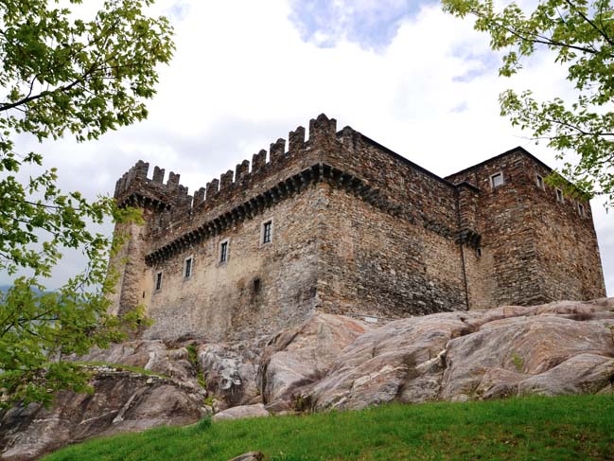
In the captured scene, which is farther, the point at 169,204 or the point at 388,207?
the point at 169,204

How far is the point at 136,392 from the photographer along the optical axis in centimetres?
1730

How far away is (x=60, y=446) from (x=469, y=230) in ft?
64.9

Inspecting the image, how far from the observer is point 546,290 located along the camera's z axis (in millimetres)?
24688

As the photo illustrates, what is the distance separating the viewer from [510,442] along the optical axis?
7981 millimetres

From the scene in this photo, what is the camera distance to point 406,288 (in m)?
23.5

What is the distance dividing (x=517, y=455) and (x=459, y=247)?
66.5ft

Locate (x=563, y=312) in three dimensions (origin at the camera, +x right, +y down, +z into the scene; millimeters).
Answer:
(6944, 2229, 14845)

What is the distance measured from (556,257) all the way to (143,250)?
73.6 feet

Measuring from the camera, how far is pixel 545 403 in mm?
9022

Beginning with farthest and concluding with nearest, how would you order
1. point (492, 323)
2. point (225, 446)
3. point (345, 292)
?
point (345, 292) → point (492, 323) → point (225, 446)

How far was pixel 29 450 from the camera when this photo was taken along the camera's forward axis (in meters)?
15.2

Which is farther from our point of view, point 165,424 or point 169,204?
point 169,204

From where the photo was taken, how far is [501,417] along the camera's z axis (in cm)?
871

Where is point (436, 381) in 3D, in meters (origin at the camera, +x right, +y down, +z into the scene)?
(2.95, 3.42, 12.50)

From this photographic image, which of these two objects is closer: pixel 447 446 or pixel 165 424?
pixel 447 446

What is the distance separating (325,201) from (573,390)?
13375mm

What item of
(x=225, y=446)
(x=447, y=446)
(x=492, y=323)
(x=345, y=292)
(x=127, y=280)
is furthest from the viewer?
(x=127, y=280)

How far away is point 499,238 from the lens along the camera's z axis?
2685 centimetres

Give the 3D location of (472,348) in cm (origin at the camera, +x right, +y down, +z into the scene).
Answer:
(394, 282, 1308)

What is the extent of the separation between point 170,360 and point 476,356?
39.4ft

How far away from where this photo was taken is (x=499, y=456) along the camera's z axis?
296 inches

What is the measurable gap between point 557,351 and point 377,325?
9435mm
